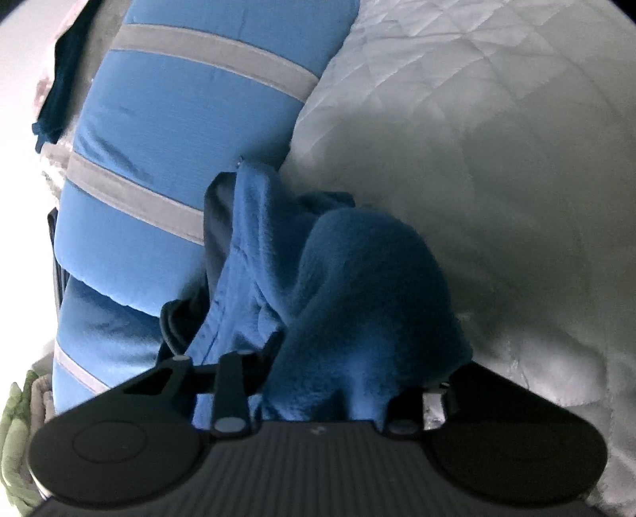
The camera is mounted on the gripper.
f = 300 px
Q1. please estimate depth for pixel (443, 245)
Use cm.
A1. 13.3 centimeters

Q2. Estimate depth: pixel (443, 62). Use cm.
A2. 14.8 centimeters

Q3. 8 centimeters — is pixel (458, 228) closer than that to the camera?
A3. no

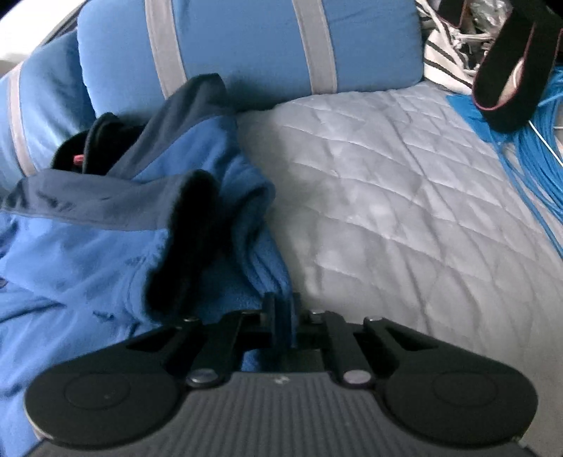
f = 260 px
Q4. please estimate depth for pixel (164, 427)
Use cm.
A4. 3.7 centimeters

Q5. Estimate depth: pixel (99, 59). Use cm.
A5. 27.8 centimeters

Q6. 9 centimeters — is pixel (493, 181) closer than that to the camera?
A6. no

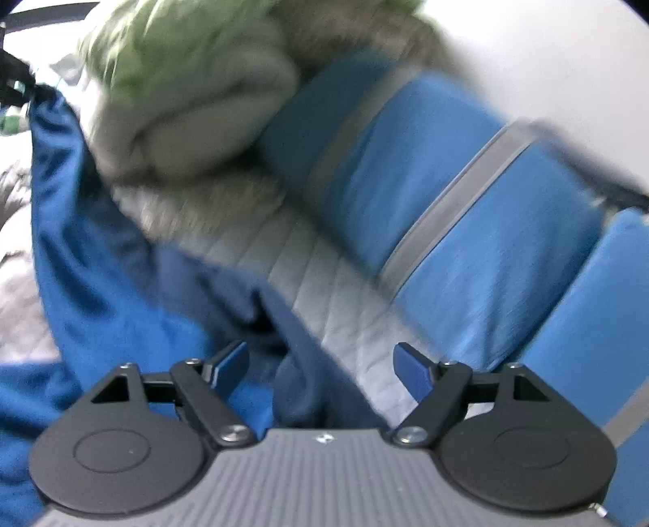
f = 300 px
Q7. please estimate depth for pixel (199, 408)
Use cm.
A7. 6.3 centimeters

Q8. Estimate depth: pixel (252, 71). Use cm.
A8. 42.8 centimeters

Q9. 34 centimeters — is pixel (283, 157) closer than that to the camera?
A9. no

